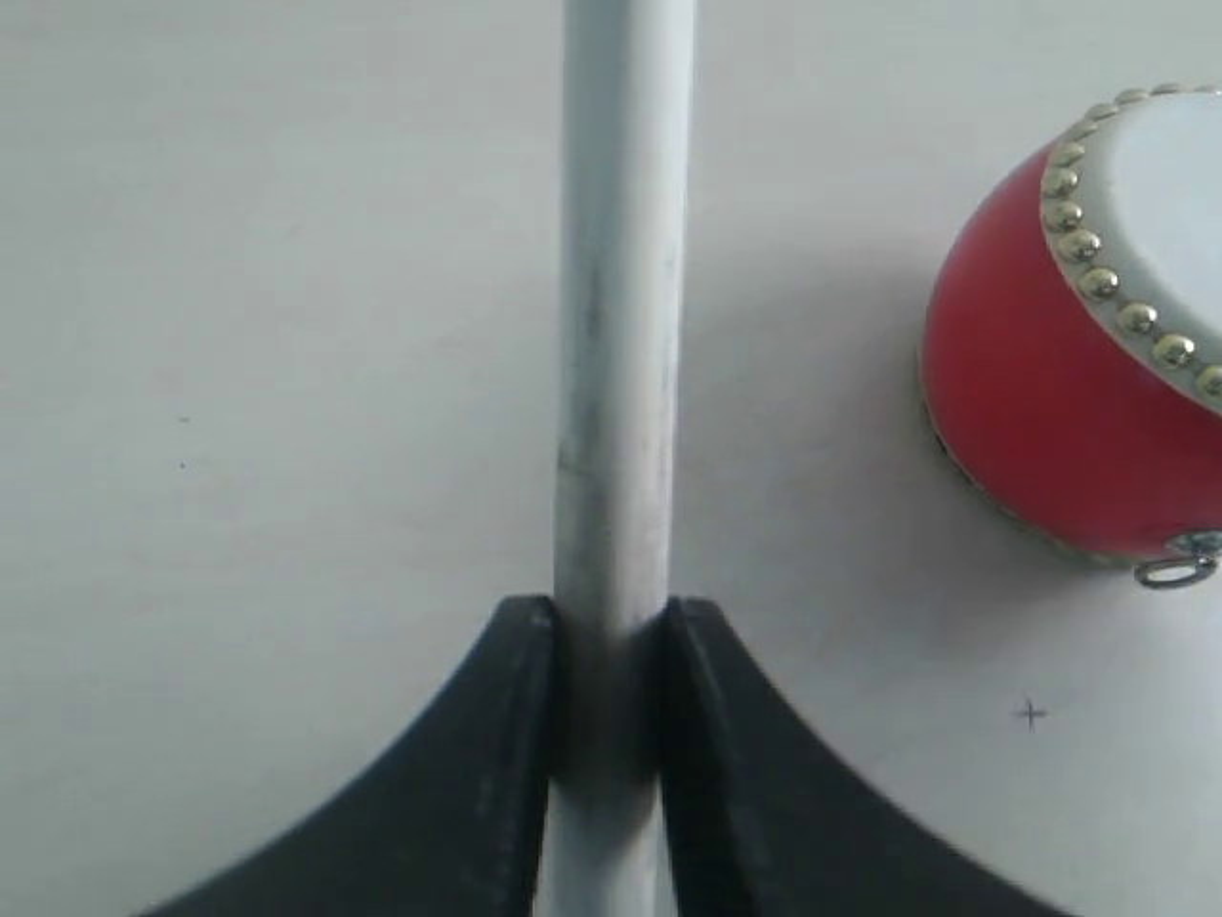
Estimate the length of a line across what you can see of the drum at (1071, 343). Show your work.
Real size ≈ 12.8 cm
Endpoints: (1071, 127), (1071, 547)
Size in pixels = 547 - 127 = 420 px
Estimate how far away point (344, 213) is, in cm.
34.4
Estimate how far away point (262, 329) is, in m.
0.316
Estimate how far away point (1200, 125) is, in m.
0.261
